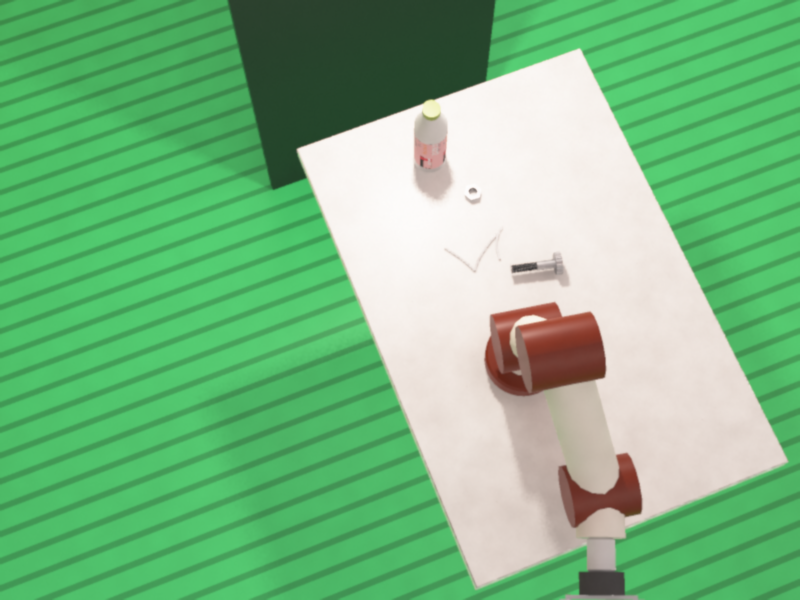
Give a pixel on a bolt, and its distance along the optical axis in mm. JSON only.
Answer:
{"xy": [541, 265], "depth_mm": 2136}

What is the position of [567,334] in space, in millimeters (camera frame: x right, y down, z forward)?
(221, 46, 1710)

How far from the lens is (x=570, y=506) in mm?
1897

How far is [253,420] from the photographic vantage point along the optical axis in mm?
2981

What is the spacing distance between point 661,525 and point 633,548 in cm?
8.3

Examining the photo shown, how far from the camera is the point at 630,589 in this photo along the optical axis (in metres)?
2.848

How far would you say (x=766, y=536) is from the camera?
2886 millimetres

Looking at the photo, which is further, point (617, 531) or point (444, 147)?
point (444, 147)

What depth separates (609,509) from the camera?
1879 millimetres

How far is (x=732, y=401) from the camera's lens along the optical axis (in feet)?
6.838

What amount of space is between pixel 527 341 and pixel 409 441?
50.87 inches

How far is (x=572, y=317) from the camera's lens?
1736 millimetres

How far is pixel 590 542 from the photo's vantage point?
1.891m

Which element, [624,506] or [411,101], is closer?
[624,506]

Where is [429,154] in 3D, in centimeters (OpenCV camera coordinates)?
(4.9, -24.2, 215.6)

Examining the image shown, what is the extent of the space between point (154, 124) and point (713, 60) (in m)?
1.420

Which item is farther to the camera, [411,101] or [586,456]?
[411,101]

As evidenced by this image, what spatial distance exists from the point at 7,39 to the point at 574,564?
6.319 ft
